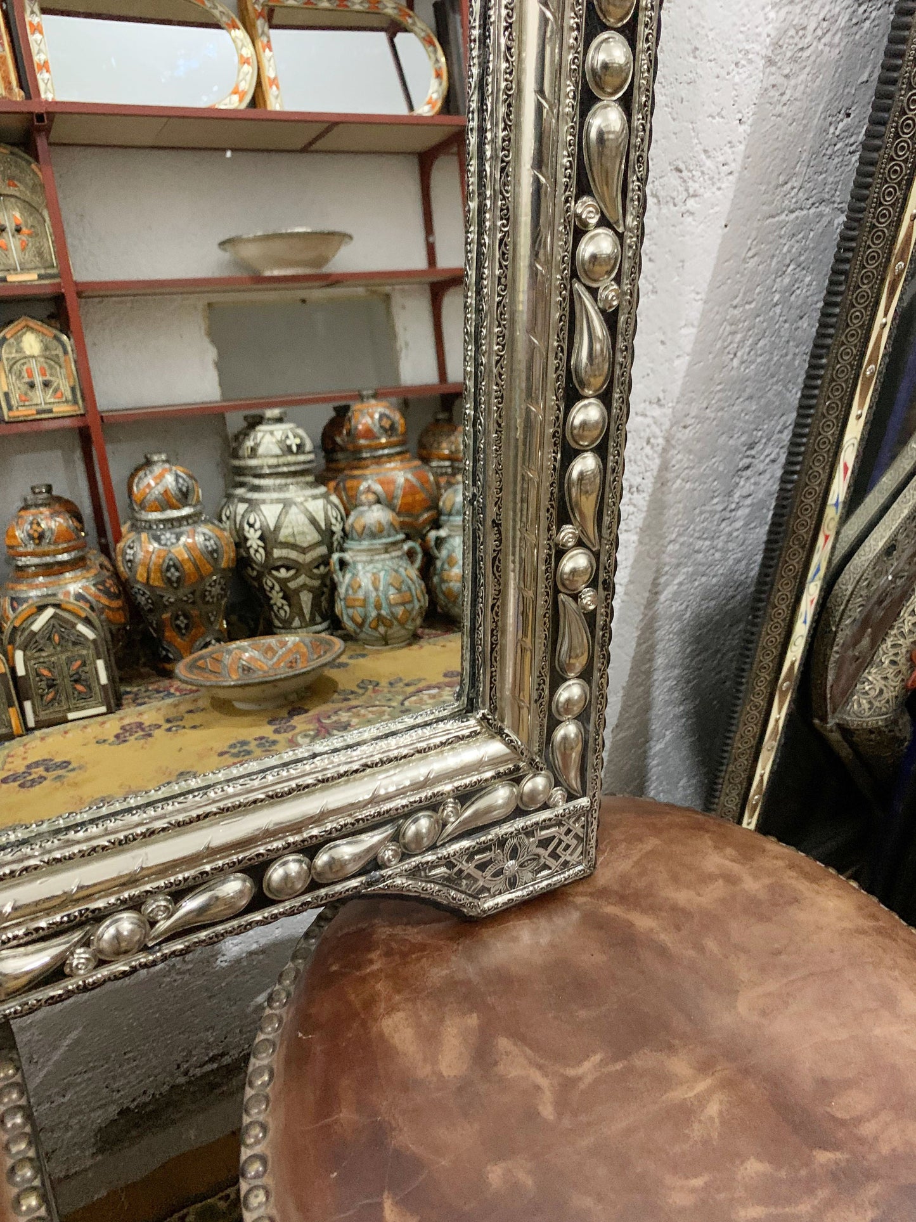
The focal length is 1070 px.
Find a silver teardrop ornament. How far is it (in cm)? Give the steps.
Location: (607, 156)
Edge pixels: (603, 101), (616, 229)
Size in pixels = sqrt((616 - 603)^2 + (229 - 101)^2) = 129 px
Physical size: about 7.8 cm
Distance = focal length * physical size / size in pixels = 1070 * 7.8 / 129 = 64.7 cm
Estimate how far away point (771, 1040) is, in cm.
69.1
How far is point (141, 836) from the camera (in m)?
0.668
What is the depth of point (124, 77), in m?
0.613
